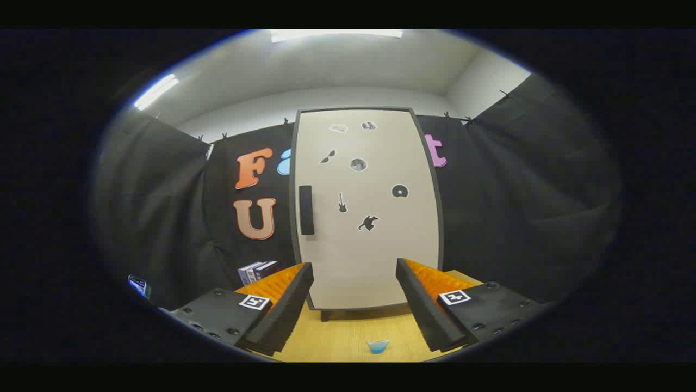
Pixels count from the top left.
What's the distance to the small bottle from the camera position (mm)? I can't tell, because I don't see any small bottle.
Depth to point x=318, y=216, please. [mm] Roughly 466 millimetres.
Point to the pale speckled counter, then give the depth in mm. I can't answer that: there isn't a pale speckled counter in the photo.
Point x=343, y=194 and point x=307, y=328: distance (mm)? roughly 528 millimetres
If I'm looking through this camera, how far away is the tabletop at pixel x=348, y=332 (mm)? Depth: 425 millimetres.
